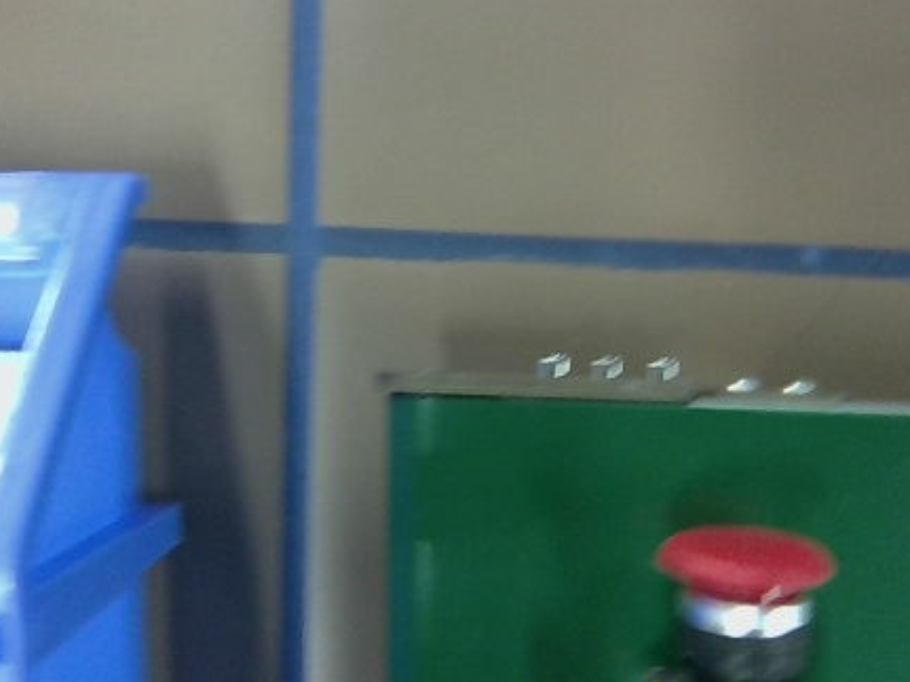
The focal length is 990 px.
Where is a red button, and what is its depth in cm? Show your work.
Location: (746, 564)
Edges: (659, 564), (835, 564)
Size in the image = 835 − 659 = 176 px
Real size ≈ 4.6 cm
Depth = focal length × real size ÷ size in the image = 990 × 4.6 ÷ 176 = 25.9 cm
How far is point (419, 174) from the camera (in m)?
0.32
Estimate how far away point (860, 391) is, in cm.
33.4
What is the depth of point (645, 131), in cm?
32.1
